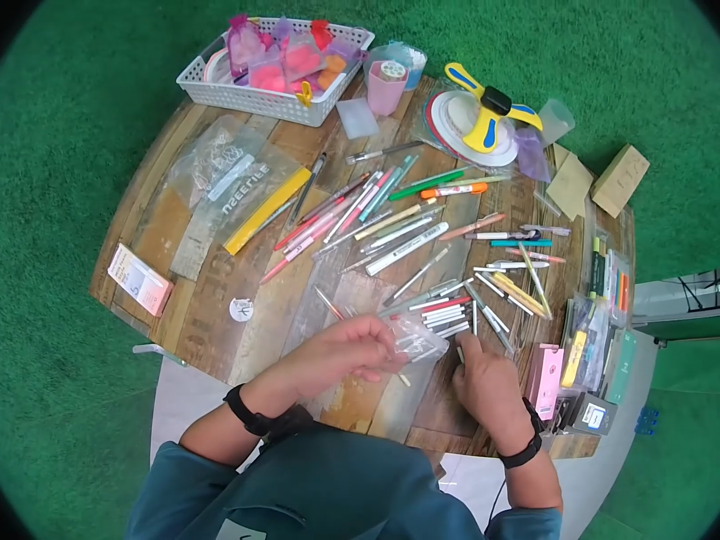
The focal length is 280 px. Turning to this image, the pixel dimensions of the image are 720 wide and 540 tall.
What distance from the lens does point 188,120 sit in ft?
1.40

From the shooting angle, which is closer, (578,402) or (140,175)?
(578,402)

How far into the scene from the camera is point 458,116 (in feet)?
1.43

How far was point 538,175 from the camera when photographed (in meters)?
0.45

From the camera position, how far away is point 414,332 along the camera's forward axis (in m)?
0.39

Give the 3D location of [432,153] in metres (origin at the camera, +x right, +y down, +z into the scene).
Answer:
(0.127, -0.206, 0.449)

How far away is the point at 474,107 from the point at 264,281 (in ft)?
1.56

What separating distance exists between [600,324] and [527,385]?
19.3 cm

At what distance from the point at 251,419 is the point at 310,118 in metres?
0.46

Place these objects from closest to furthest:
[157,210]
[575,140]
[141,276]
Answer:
1. [141,276]
2. [157,210]
3. [575,140]

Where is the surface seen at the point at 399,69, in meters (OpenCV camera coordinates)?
(0.062, -0.326, 0.360)

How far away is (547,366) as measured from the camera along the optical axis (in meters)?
0.37

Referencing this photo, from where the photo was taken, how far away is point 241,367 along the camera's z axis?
14.50 inches

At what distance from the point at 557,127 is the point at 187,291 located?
2.448 feet

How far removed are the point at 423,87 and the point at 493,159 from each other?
8.51 inches

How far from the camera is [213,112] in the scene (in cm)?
43.3

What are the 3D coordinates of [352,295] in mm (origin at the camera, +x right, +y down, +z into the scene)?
(-10, 37, 404)

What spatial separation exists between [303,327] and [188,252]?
8.88 inches

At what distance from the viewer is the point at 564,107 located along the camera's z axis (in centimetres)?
37.6

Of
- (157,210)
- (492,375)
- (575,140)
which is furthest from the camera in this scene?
(575,140)

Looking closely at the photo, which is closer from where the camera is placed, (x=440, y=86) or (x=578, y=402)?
(x=578, y=402)

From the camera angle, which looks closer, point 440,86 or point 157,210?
point 157,210

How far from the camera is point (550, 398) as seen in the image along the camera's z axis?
1.164 ft
